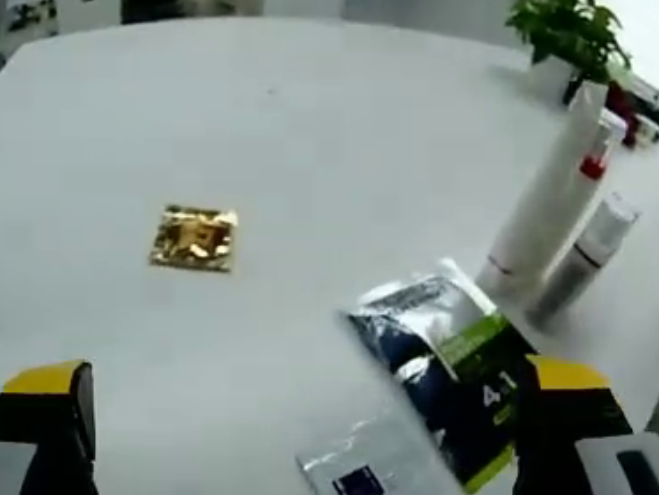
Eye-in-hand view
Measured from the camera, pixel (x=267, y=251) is 11.3 in away.
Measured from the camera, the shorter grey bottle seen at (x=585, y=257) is 8.7 in away.
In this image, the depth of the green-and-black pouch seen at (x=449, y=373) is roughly 9.1 in.
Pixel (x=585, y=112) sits 7.1 in from the camera.
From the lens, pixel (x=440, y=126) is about 20.9 in away.
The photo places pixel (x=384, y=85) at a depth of 24.3 in.
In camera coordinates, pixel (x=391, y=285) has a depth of 11.2 in.
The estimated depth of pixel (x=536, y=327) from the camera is 10.9 in.
